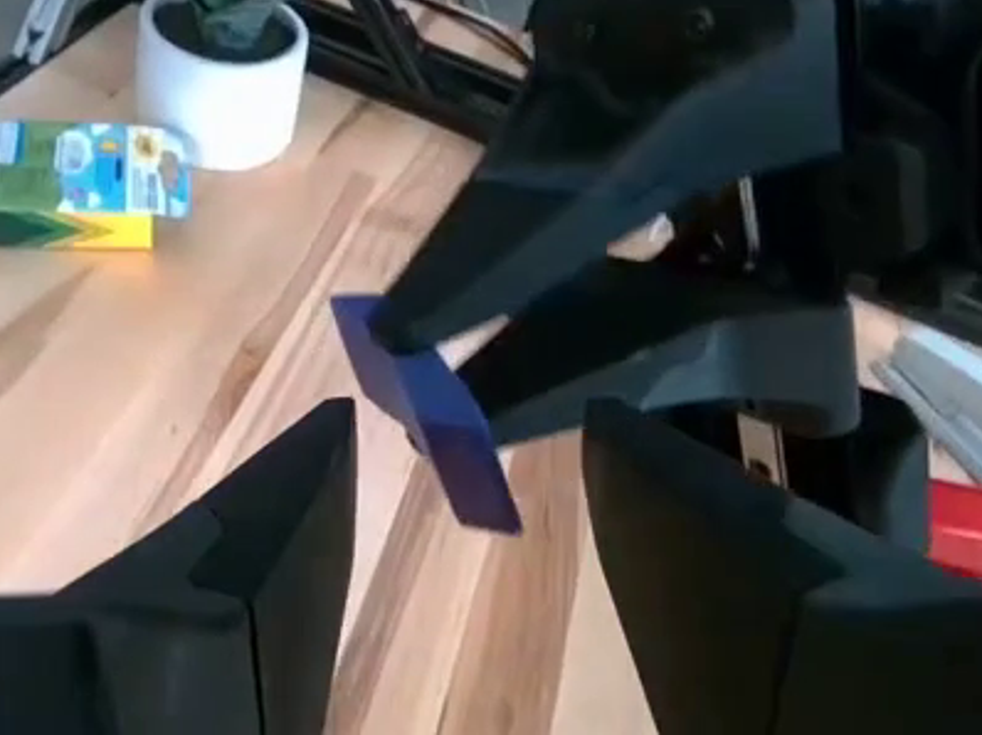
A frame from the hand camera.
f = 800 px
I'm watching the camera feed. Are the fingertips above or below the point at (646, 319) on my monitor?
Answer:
In the image, the fingertips are below the point at (646, 319).
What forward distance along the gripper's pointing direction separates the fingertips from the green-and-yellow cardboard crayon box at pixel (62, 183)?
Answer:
Around 0.301 meters to go.
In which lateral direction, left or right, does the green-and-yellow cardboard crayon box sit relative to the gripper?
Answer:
For the green-and-yellow cardboard crayon box, it's left.
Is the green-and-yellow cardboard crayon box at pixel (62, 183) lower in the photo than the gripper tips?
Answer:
No.
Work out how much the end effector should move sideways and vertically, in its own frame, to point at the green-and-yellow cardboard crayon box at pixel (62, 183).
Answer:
You'd move 0.186 meters to the left and 0.034 meters down.
